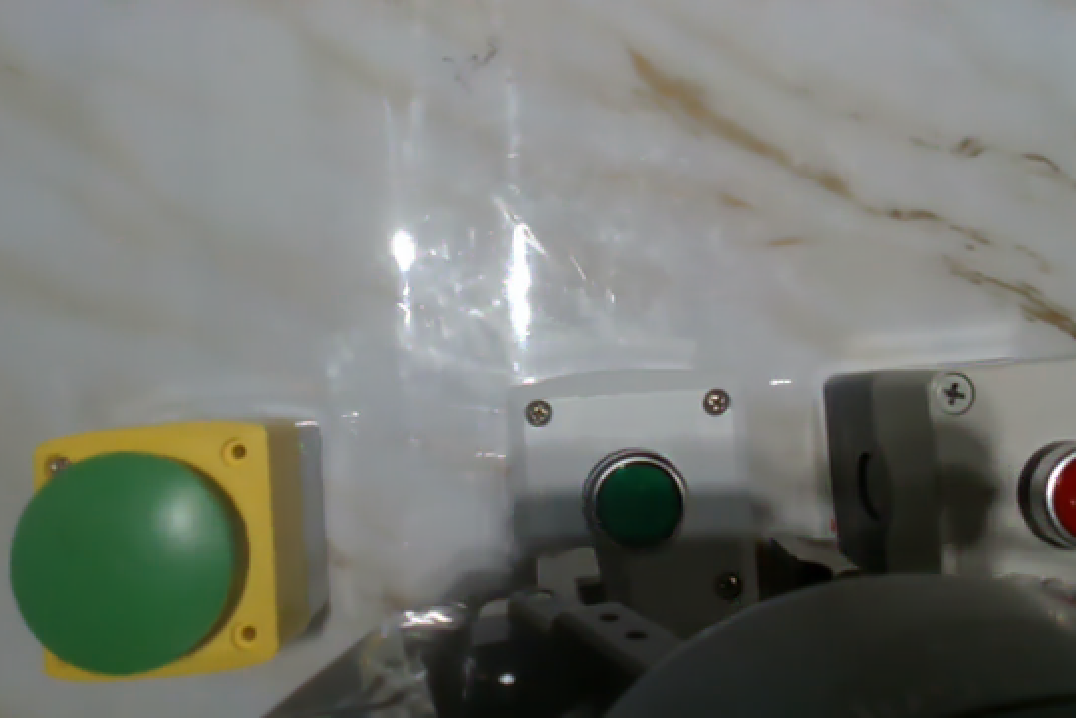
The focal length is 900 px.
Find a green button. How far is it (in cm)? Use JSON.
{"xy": [126, 565], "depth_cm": 24.4}
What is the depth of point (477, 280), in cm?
33.4
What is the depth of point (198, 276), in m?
0.333
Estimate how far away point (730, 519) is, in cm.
25.9
